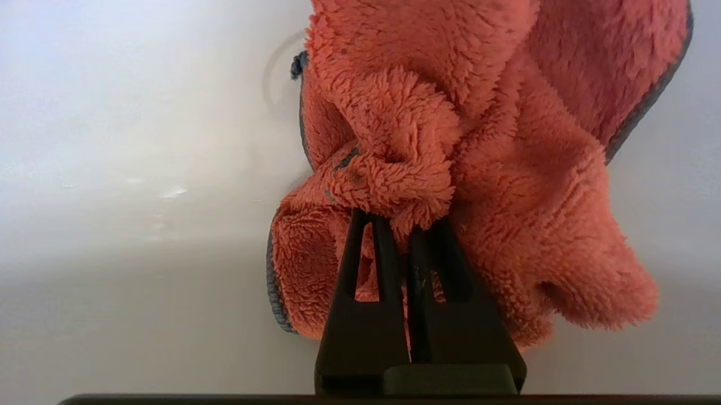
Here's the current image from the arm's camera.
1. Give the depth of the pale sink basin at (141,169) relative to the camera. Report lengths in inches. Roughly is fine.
6
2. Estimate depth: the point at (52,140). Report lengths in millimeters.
153
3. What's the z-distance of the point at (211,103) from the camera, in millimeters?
148
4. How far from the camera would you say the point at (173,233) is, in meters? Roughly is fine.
0.16
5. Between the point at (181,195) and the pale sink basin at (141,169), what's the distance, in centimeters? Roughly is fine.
2
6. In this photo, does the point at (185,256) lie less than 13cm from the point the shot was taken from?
No
